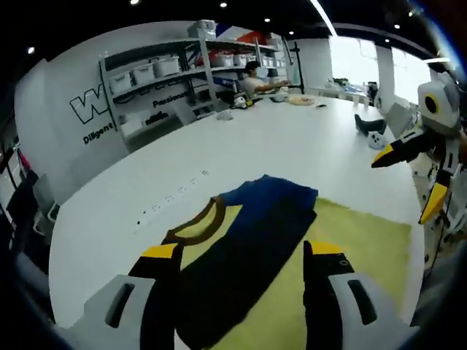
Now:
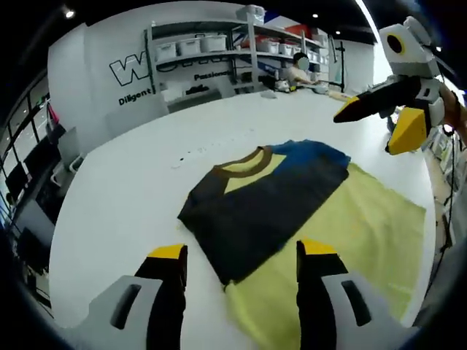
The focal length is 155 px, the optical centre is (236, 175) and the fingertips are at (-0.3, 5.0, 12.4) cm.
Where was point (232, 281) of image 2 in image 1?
[203, 348]
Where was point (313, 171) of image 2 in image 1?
[273, 222]
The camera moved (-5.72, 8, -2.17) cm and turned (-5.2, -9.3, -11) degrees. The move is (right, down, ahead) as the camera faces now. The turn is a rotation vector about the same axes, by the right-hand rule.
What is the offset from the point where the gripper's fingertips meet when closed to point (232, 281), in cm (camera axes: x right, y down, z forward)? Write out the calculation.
In image 1: (203, 348)
Lens distortion: too large to triangulate
Estimated depth ≈ 14.3 cm
Right of the camera ≈ -0.5 cm
Down from the camera ≈ 11.8 cm
From the fingertips = (right, down, depth) − fingertips = (-0.5, 11.8, 14.3) − (-0.3, 5.0, 12.4) = (-0.2, 6.8, 1.9) cm
Is that point where the fingertips would close? no
